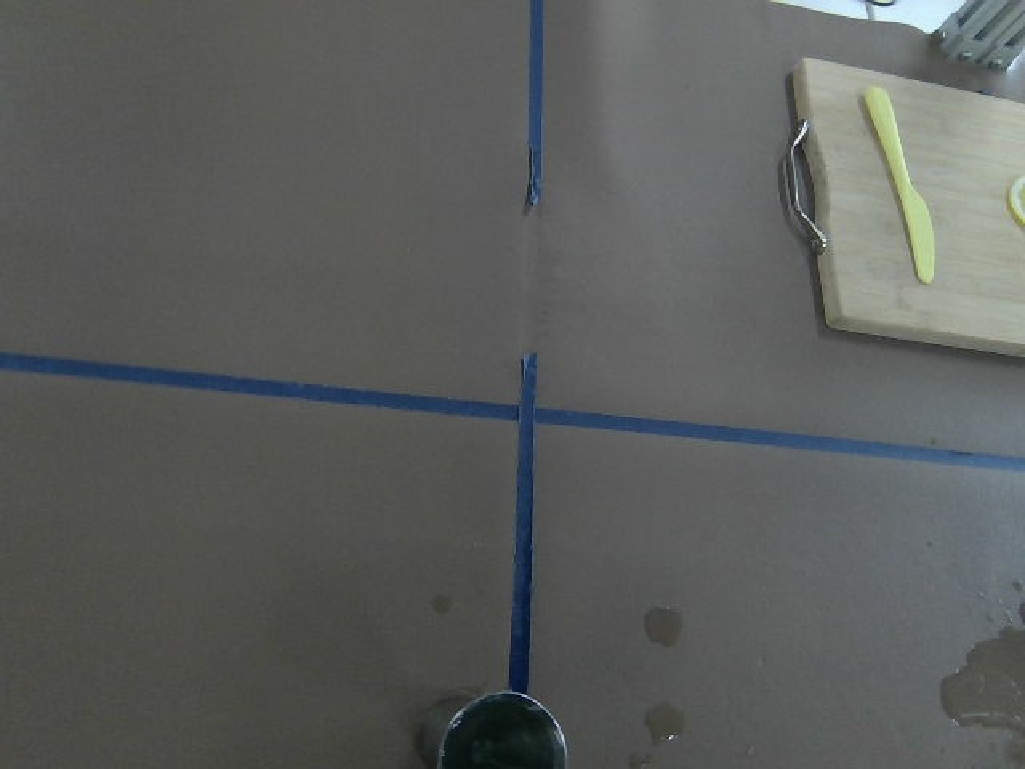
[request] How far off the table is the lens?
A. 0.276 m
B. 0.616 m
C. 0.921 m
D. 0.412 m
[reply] D
